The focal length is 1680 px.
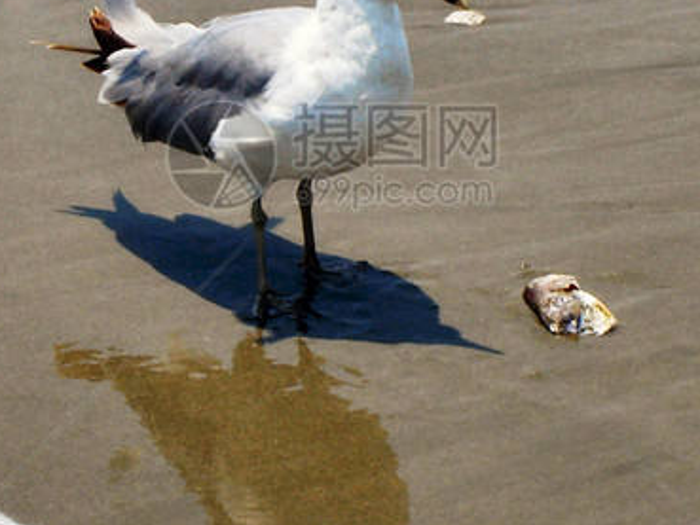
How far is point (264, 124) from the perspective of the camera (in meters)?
4.87

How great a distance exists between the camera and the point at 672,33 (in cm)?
633

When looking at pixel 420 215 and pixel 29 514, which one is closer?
pixel 29 514

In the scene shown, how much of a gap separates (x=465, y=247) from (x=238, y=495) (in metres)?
1.38

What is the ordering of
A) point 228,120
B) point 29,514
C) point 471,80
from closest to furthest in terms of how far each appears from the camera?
point 29,514 < point 228,120 < point 471,80

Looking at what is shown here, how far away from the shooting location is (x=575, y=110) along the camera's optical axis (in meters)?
5.91

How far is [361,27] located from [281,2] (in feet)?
6.25

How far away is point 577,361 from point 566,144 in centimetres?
126

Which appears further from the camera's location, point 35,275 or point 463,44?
point 463,44

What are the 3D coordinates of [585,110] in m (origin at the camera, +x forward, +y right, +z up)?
(5.90, 0.83, 0.54)

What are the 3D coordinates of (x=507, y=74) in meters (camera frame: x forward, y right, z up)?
(6.15, 0.58, 0.69)

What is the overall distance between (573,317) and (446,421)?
553mm

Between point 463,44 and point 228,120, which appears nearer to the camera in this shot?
point 228,120

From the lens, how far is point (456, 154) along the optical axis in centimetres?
577

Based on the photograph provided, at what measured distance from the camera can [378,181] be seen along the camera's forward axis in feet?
18.8

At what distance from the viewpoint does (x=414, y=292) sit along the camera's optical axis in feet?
16.7

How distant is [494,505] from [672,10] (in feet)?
9.71

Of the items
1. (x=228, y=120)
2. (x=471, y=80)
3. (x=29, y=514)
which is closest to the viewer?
(x=29, y=514)

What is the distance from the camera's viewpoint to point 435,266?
5.21 metres

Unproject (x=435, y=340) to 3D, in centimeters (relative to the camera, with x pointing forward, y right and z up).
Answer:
(483, 24, -22)

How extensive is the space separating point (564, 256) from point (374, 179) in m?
0.87

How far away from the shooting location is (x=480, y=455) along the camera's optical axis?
4.32 m

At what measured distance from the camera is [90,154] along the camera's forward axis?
5.81m
